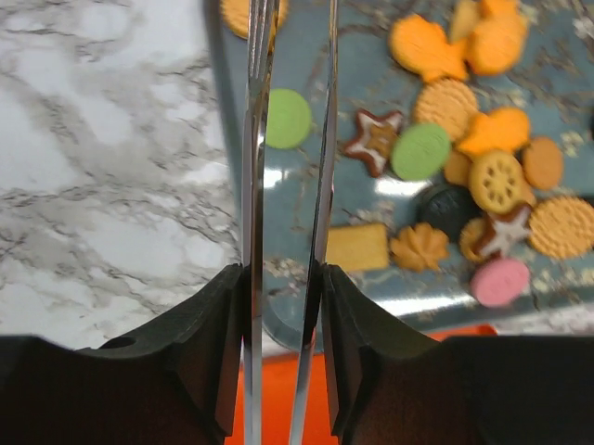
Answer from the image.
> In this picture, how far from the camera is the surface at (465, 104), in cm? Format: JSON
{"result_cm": 26.6}
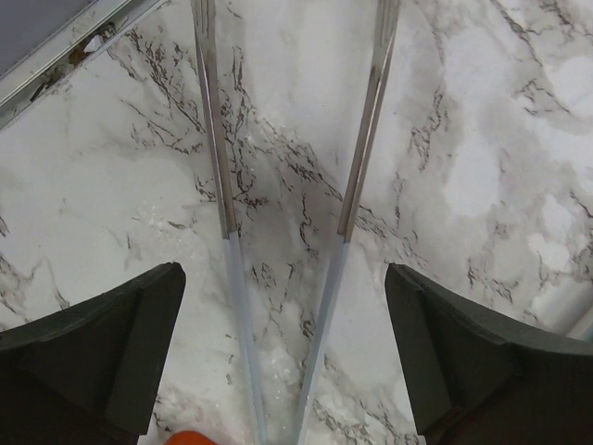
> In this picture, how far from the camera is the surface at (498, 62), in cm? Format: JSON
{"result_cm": 18.2}
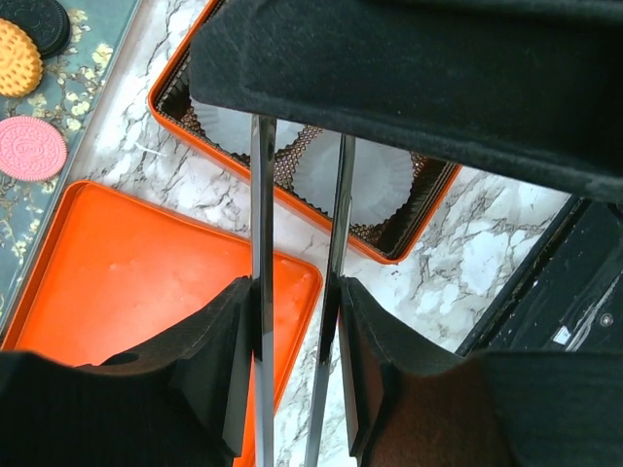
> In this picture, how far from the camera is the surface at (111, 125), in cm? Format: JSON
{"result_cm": 28.8}
